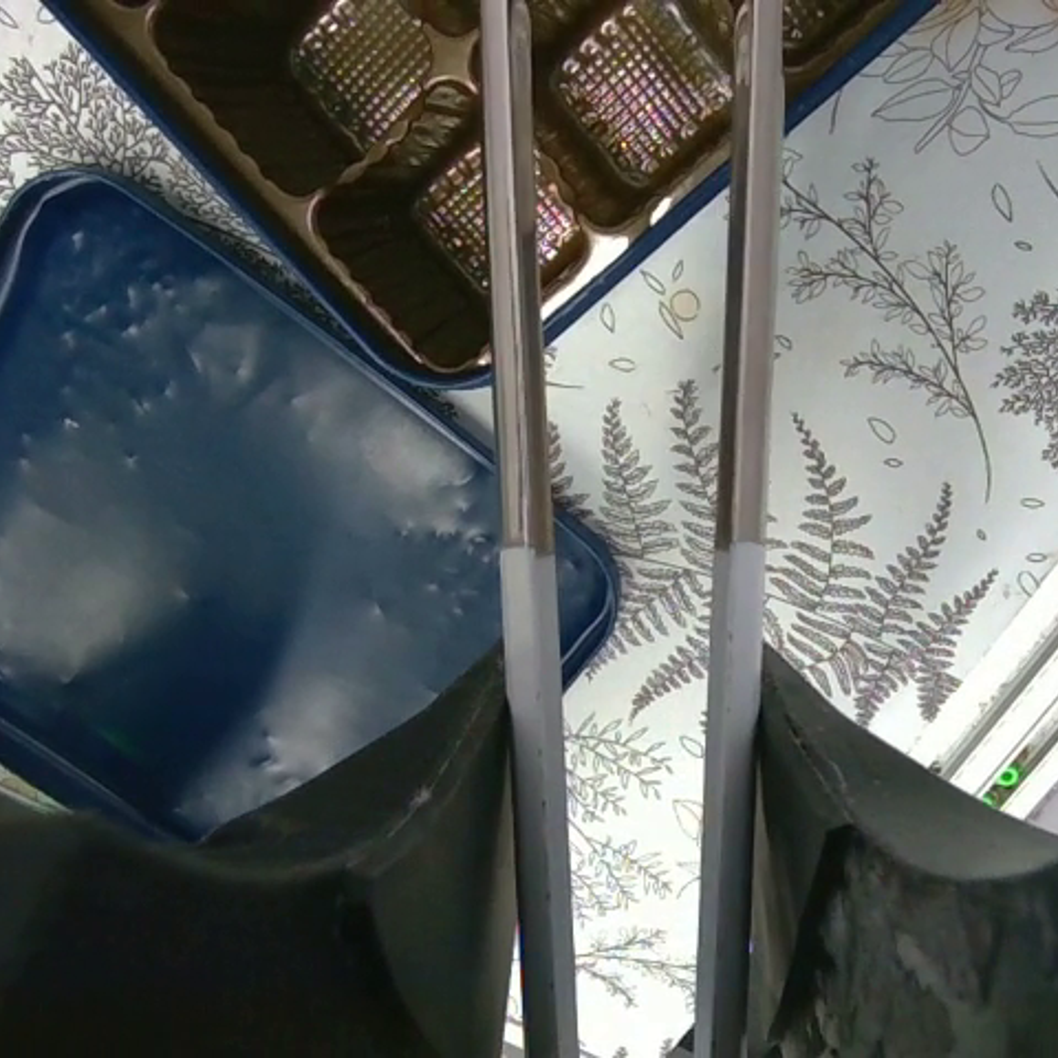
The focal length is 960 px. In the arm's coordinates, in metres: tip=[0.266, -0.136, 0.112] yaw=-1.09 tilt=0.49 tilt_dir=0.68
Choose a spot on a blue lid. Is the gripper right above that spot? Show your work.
Blue lid: at (173, 585)
Going straight down, the gripper lands at: (681, 451)
Error right in the image ~ -0.148 m
Error up in the image ~ -0.044 m
Image right, in the arm's axes = (cos(yaw), sin(yaw)) = (cos(-1.09), sin(-1.09)) = (0.462, -0.887)
Image up, in the arm's axes = (-sin(yaw), cos(yaw)) = (0.887, 0.462)
Move = error right * image right + error up * image up = -0.148 * (0.462, -0.887) + (-0.044) * (0.887, 0.462) = (-0.107, 0.111) m
New position = tip + move = (0.266, -0.136) + (-0.107, 0.111) = (0.159, -0.025) m
Length of the move = sqrt((-0.107)**2 + 0.111**2) = 0.154 m
Lined up (within 0.02 m)? 0.154 >= 0.02, so no
